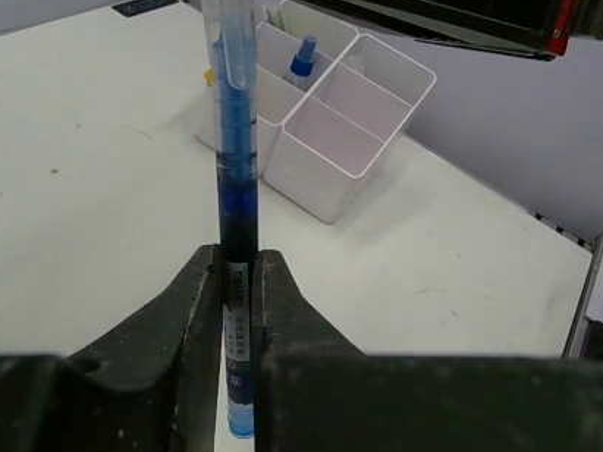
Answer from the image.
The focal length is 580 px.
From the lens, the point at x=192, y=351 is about 8.2 centimeters away.
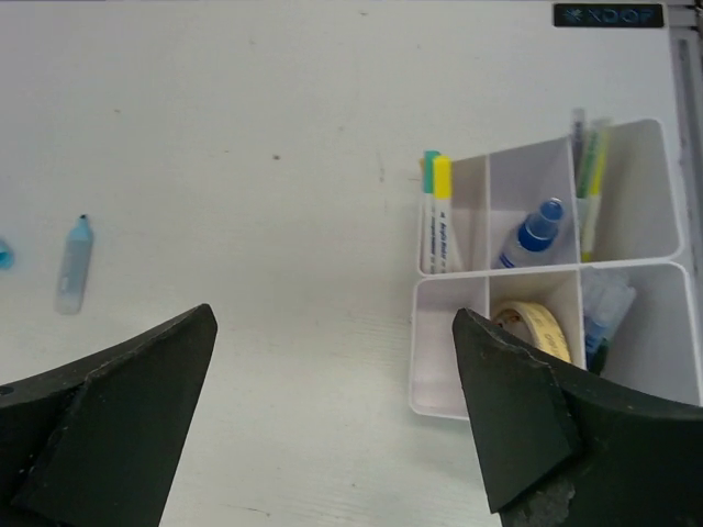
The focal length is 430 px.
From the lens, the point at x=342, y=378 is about 37.0 centimeters away.
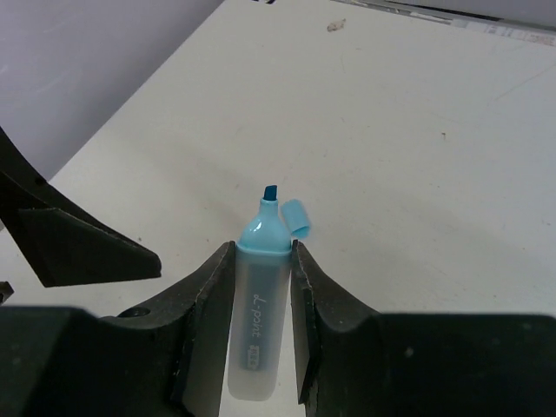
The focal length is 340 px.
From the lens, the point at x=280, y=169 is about 44.4 centimeters away.
